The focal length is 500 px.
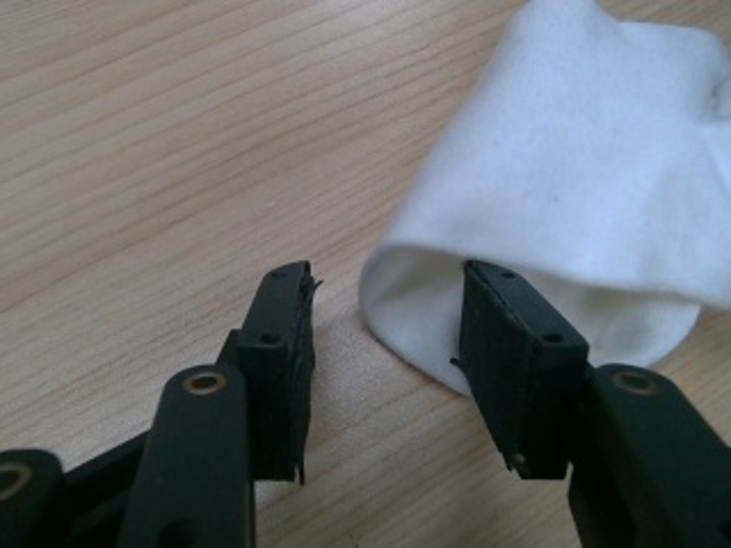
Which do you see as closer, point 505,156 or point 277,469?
point 277,469

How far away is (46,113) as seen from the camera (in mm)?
140

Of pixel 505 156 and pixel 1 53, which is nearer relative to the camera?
pixel 505 156

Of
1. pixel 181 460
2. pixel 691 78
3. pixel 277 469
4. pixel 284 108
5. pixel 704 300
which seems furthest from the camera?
pixel 284 108

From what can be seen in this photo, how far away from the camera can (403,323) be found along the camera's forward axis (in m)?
0.11

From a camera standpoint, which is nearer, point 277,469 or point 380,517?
point 277,469

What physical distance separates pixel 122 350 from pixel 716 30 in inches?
7.76

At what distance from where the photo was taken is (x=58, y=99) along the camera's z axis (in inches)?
5.60

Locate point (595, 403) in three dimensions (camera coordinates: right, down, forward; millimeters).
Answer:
(30, 17, 67)

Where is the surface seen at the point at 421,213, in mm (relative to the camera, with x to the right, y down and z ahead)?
(10, -11, 94)

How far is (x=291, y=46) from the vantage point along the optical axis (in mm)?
153

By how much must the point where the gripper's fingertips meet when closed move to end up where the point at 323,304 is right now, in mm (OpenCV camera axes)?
(-13, 0, 6)

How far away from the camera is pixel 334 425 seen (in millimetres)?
108

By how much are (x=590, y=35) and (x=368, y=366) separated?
0.316 ft

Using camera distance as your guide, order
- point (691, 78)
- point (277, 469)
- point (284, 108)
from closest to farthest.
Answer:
point (277, 469)
point (691, 78)
point (284, 108)

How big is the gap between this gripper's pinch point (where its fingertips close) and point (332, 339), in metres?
0.01

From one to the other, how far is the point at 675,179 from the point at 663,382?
0.189 ft

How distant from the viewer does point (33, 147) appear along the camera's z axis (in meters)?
0.14

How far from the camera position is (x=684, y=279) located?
0.10 meters

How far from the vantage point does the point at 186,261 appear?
0.403 ft

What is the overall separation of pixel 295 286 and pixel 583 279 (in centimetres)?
5.8

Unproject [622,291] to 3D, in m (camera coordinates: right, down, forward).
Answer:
(0.050, 0.003, 0.101)

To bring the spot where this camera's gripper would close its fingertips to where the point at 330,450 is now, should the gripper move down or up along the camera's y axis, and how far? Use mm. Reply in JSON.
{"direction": "down", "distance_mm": 31}

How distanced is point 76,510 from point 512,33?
0.438 feet

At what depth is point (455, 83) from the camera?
0.15 meters

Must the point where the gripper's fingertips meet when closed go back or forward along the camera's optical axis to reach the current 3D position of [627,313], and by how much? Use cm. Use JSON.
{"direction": "back", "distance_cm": 2.0}
